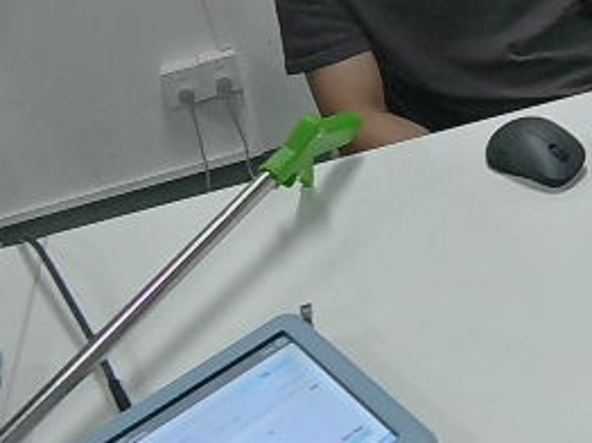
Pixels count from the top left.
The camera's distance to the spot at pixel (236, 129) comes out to 243.0 cm.
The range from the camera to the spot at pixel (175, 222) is 107.8 cm.
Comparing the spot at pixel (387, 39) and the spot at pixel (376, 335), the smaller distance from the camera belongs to the spot at pixel (376, 335).
